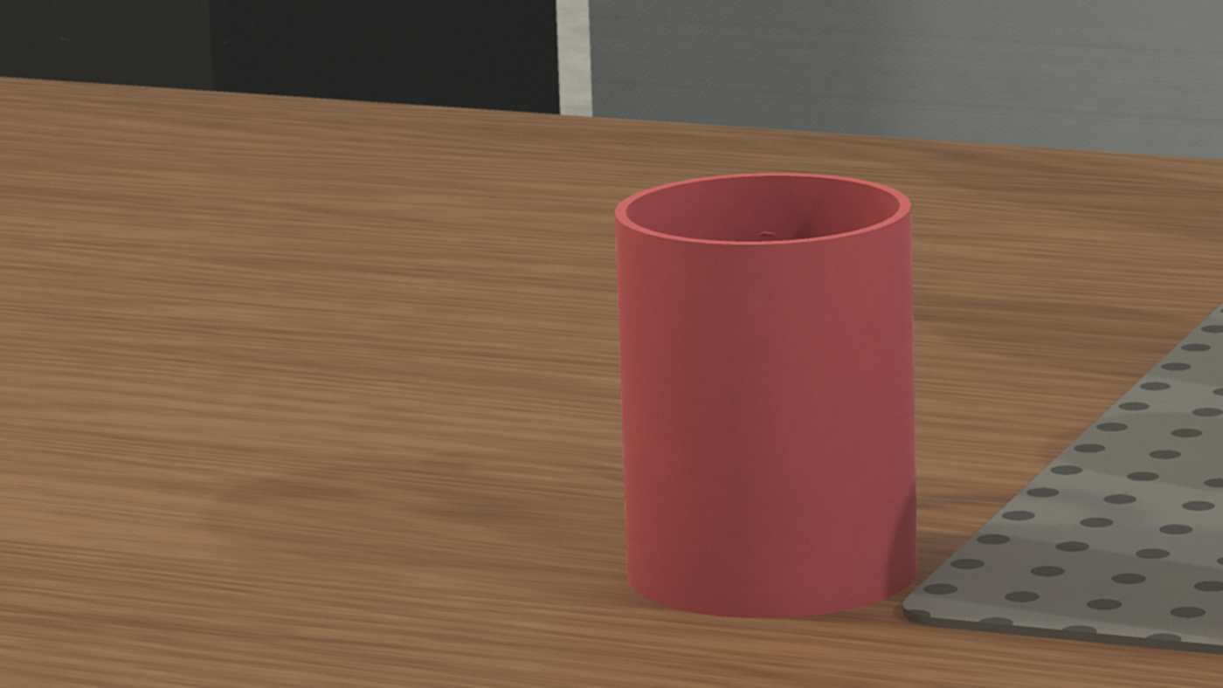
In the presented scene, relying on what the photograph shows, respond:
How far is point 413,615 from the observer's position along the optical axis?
141.0cm

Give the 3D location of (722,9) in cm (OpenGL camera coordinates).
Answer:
(7.3, 22.0, -329.9)

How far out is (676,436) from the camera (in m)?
1.393

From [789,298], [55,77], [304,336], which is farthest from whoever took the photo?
[55,77]

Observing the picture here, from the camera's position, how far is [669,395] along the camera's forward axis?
1.391m

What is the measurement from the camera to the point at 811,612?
1.398 metres

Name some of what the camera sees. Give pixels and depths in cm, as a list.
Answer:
- mug (767,394): 138.0 cm

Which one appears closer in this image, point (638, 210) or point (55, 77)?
point (638, 210)

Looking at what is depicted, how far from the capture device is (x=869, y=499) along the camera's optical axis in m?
1.399

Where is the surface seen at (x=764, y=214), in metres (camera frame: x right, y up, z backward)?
(0.044, 0.037, -1.449)

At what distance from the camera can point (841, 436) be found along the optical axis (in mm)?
1388

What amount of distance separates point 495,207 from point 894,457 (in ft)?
1.609

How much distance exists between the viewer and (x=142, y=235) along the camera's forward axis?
184.8 centimetres

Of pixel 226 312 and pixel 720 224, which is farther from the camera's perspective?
pixel 226 312

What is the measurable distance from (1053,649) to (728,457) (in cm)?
10.4

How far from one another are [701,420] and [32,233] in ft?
1.739

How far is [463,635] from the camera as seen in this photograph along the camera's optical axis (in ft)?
4.567

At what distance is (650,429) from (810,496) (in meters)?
0.049
